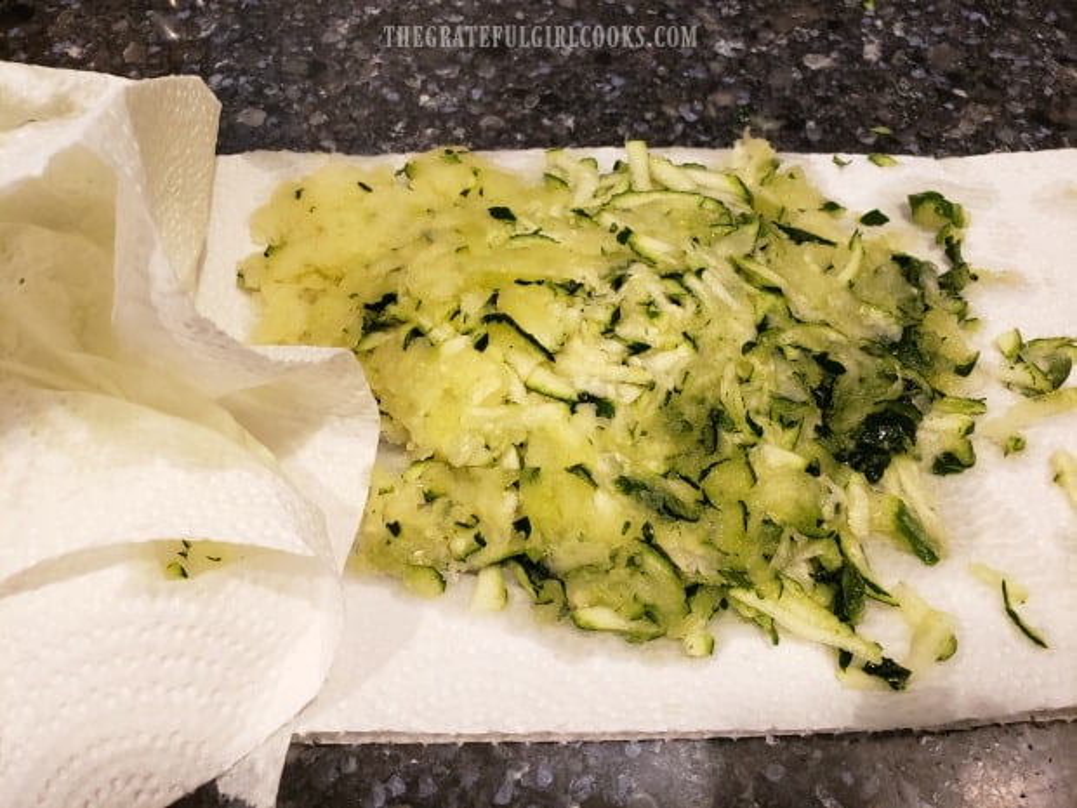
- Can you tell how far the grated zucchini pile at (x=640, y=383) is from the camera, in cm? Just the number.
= 40.0
